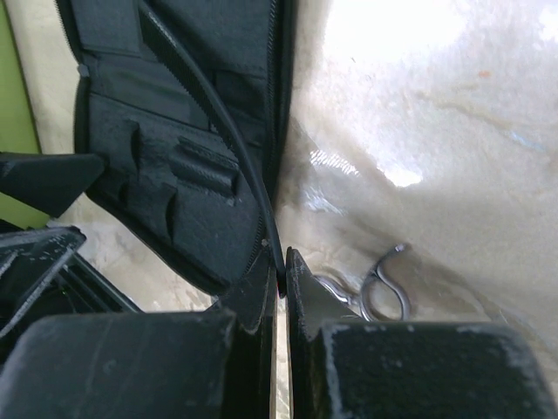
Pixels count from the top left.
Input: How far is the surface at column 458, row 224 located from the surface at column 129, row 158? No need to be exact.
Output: Around 22 cm.
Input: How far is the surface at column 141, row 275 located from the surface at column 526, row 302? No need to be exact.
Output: Around 31 cm.
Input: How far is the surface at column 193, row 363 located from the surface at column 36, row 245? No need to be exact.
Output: Around 21 cm.
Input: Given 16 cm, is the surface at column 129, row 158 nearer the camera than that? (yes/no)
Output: No.
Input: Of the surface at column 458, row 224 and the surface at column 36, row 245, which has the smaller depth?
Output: The surface at column 458, row 224.
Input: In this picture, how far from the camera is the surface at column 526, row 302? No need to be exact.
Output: Around 12 cm.
